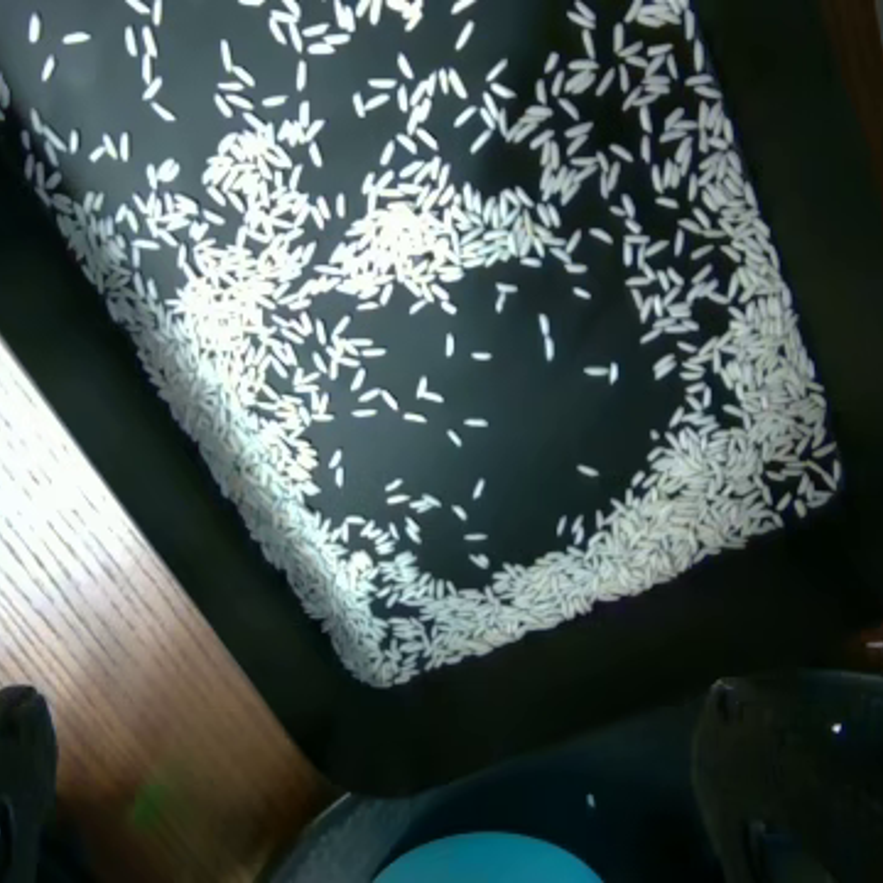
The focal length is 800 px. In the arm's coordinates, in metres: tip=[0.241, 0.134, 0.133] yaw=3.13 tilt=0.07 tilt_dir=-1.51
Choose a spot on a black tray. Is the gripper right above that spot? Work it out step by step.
Black tray: pixel (825, 577)
Spot straight below the gripper: (379, 378)
Error right in the image ~ 0.128 m
Error up in the image ~ -0.053 m
Image right, in the arm's axes = (cos(yaw), sin(yaw)) = (cos(3.13), sin(3.13)) = (-1.000, 0.012)
Image up, in the arm's axes = (-sin(yaw), cos(yaw)) = (-0.012, -1.000)
Move = error right * image right + error up * image up = 0.128 * (-1.000, 0.012) + (-0.053) * (-0.012, -1.000) = (-0.127, 0.055) m
New position = tip + move = (0.241, 0.134) + (-0.127, 0.055) = (0.114, 0.189) m
Distance to move = sqrt((-0.127)**2 + 0.055**2) = 0.138 m
Lined up (within 0.02 m)? 0.138 >= 0.02, so no
